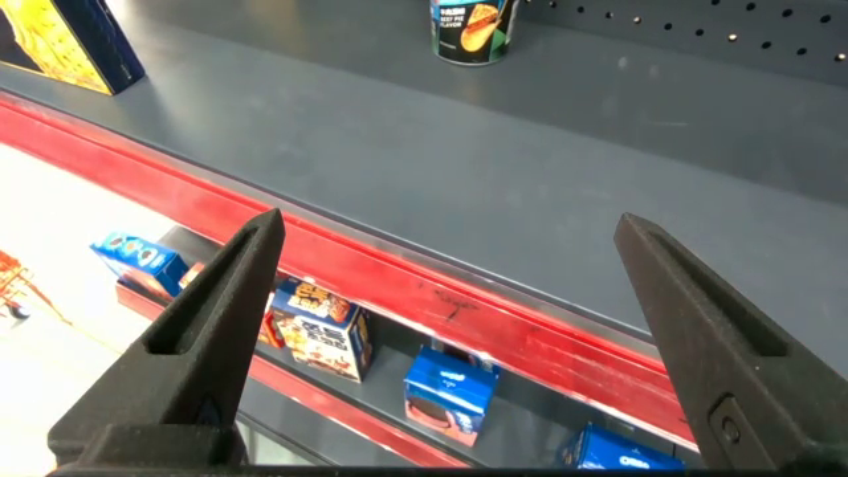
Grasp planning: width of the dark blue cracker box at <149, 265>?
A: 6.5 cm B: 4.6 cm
A
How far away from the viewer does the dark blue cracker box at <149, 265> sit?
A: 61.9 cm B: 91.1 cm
A
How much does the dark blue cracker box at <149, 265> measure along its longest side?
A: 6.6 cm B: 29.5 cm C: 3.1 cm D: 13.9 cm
D
